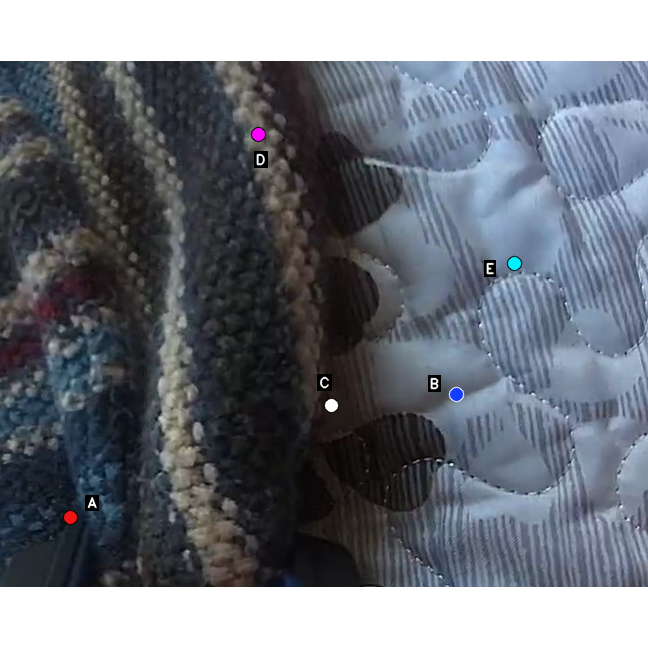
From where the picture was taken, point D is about 0.10 meters away.
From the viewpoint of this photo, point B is 0.10 meters away.
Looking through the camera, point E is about 0.10 meters away.
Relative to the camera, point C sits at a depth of 0.11 meters.
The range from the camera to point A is 0.09 meters.
